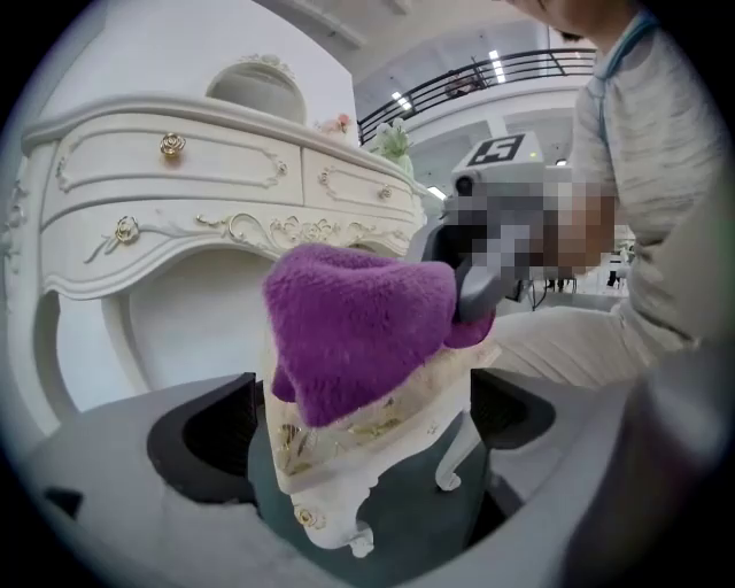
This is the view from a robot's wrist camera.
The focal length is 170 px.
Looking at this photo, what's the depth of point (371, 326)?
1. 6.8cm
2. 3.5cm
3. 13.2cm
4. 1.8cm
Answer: 1
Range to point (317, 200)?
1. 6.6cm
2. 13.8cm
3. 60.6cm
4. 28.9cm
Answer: 4
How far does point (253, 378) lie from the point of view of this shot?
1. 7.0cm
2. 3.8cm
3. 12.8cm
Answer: 1
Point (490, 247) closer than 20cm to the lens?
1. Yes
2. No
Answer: 1
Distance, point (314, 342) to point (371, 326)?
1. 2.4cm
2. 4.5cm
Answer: 1
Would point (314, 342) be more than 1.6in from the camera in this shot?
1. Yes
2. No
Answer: 1
